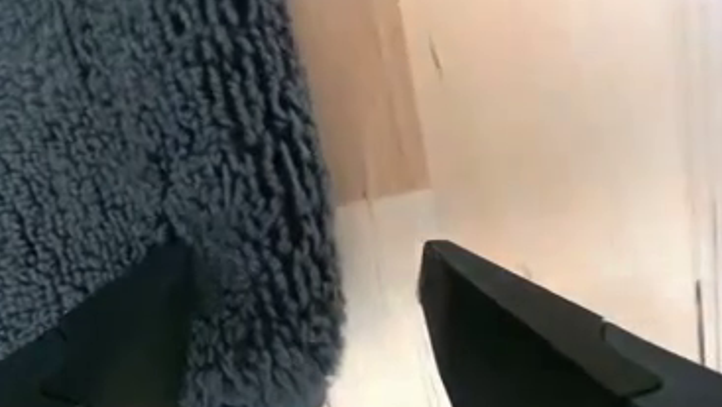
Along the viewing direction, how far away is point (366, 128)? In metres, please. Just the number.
0.122
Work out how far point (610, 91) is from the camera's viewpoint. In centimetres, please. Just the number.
12.5
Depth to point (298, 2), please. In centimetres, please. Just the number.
11.5
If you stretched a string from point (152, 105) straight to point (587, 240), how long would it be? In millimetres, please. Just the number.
86
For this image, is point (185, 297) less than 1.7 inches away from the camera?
no
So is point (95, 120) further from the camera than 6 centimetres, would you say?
yes
